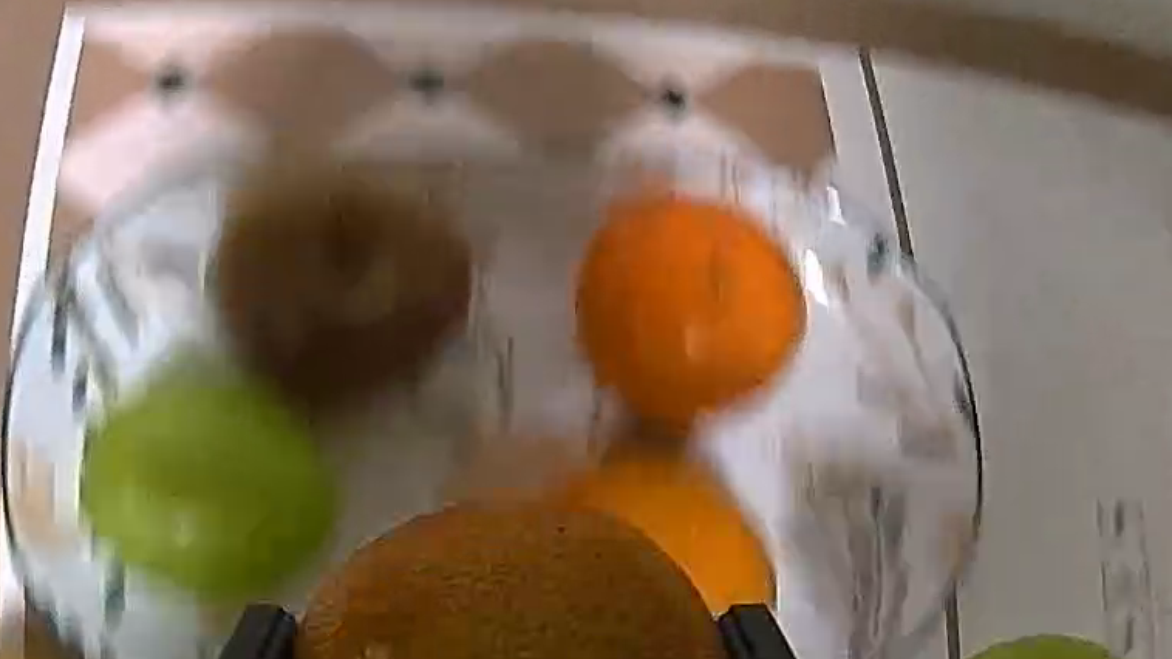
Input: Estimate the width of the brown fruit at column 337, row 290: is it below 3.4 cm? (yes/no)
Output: no
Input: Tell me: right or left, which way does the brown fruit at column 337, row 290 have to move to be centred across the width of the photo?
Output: right
